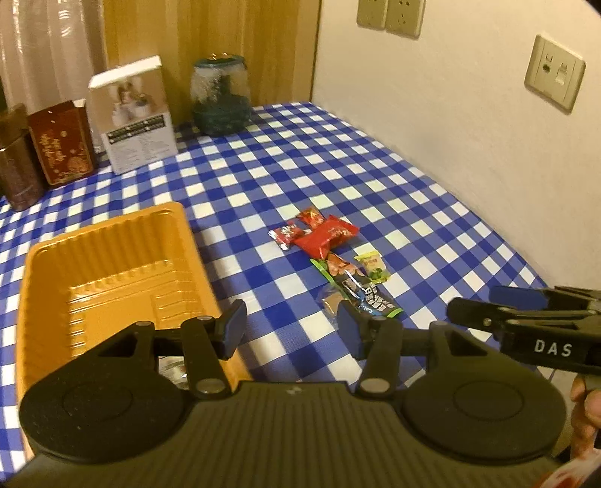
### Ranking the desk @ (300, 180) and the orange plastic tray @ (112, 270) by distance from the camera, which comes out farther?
The desk.

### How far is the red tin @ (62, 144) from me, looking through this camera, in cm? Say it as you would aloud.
Thirty-seven centimetres.

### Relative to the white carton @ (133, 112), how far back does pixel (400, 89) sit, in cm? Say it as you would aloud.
Eight centimetres.

